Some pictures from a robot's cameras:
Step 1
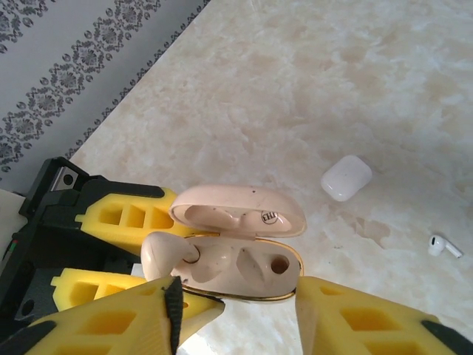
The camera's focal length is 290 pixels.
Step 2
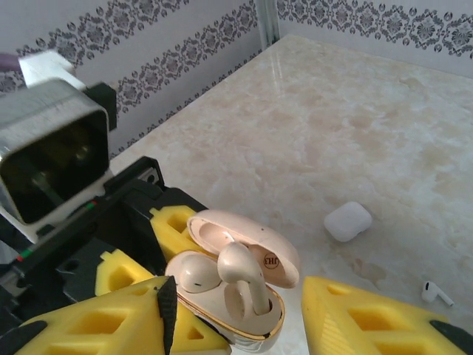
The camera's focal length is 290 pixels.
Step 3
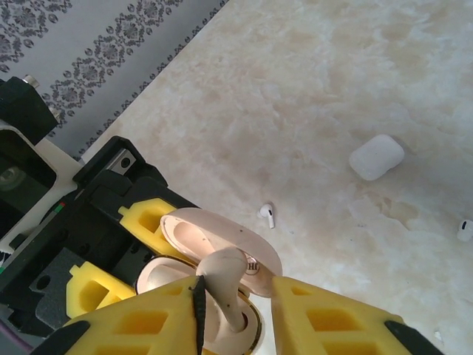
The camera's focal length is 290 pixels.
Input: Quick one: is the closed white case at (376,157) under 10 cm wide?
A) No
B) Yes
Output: B)
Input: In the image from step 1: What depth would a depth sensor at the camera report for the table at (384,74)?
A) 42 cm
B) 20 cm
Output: A)
